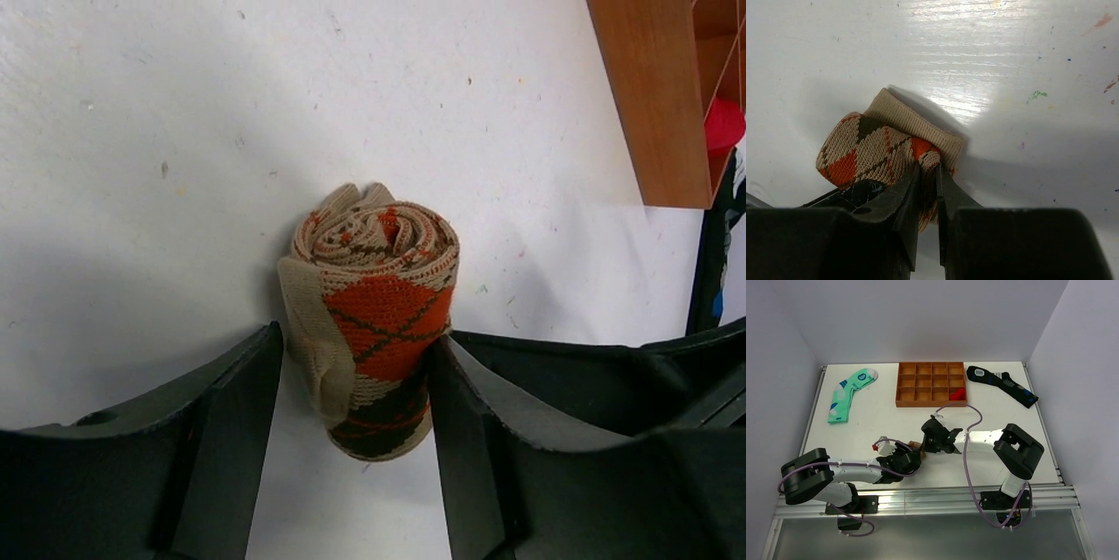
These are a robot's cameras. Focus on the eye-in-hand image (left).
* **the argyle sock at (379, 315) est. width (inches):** 1.9
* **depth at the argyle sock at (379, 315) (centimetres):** 12.6
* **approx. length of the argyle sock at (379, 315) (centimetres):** 9.8
